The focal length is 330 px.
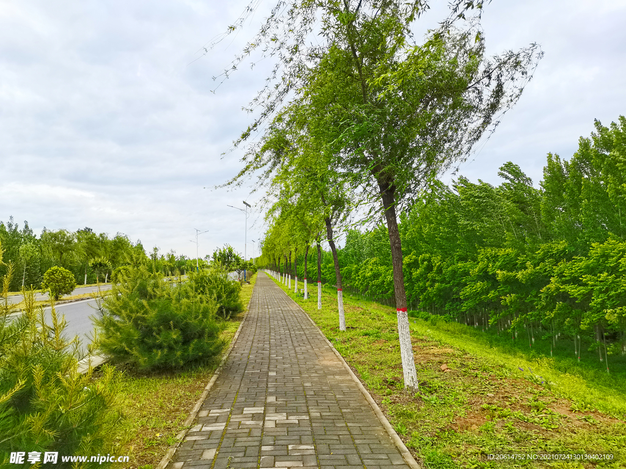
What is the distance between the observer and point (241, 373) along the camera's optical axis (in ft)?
22.8

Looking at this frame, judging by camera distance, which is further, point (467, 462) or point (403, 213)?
point (403, 213)

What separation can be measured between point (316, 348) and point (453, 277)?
907cm

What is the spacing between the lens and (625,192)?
29.7ft

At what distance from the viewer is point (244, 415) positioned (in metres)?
4.84

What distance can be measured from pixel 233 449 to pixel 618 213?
11501 millimetres

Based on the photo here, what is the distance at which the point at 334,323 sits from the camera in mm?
12727

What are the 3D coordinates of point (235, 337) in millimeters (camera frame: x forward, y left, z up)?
(10680, 2491, -3318)

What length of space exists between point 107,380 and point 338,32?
248 inches

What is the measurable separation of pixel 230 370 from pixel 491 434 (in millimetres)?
5031

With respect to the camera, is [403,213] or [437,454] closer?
[437,454]

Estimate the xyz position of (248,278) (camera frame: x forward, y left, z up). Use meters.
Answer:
(62.91, 12.24, -8.29)

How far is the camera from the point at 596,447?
12.4 feet

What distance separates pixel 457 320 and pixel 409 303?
4.11 metres

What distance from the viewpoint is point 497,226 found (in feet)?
48.6

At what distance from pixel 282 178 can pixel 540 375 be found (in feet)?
28.7

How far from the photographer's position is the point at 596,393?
7258 mm

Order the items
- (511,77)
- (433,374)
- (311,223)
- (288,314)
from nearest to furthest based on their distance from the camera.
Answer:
(511,77) → (433,374) → (311,223) → (288,314)

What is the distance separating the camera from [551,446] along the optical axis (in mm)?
3877

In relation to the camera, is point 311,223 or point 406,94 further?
point 311,223

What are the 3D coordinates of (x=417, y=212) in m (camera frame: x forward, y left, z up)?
(6.96, -2.19, 0.46)

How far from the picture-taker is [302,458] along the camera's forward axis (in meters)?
3.71

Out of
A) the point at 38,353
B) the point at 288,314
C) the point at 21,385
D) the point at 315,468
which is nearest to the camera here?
the point at 21,385
